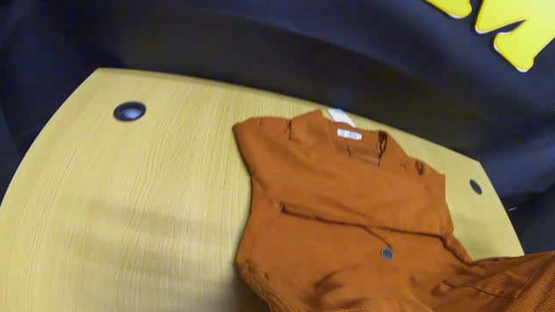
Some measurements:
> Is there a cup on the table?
No, there is no cup on the table.
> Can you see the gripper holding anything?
No gripper is clearly visible, so I can't see it holding anything.
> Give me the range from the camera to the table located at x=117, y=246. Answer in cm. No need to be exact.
29cm
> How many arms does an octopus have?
An octopus has eight arms.
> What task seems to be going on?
Folding or arranging clothing.
